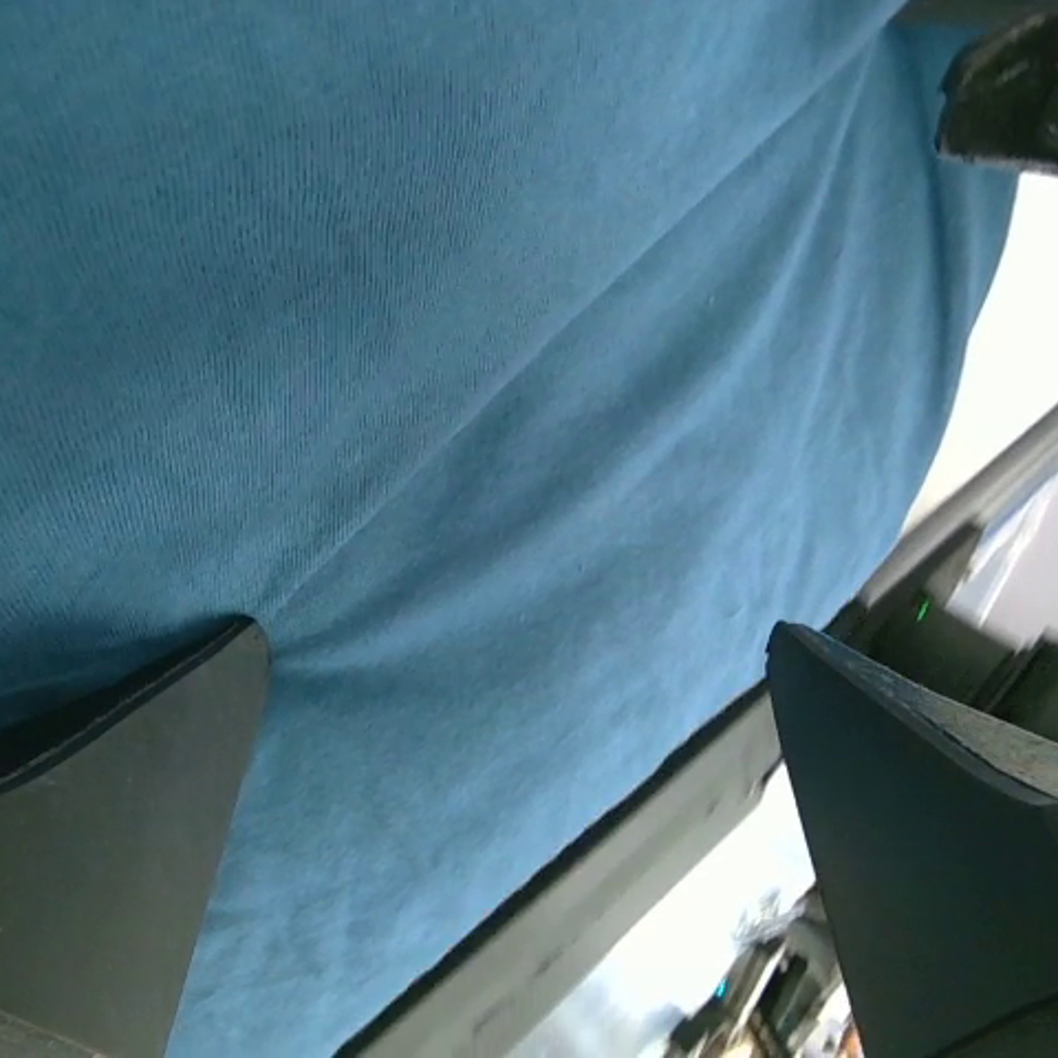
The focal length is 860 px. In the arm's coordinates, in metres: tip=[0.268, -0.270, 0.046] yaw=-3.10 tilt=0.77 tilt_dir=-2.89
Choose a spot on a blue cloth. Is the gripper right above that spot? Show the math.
Blue cloth: pixel (501, 351)
Where the gripper would land: (391, 566)
Offset right in the picture ≈ 0.026 m
Offset up in the picture ≈ 0.038 m
Picture right, in the arm's axes = (cos(yaw), sin(yaw)) = (cos(-3.10), sin(-3.10)) = (-0.999, -0.042)
Picture up, in the arm's axes = (-sin(yaw), cos(yaw)) = (0.042, -0.999)
Move = offset right × picture right + offset up × picture up = 0.026 × (-0.999, -0.042) + 0.038 × (0.042, -0.999) = (-0.024, -0.039) m
Goal = tip + move = (0.268, -0.270) + (-0.024, -0.039) = (0.244, -0.309) m
Distance to move = √((-0.024)² + (-0.039)²) = 0.046 m
Lined up (within 0.02 m)? 0.046 ≥ 0.02, so no
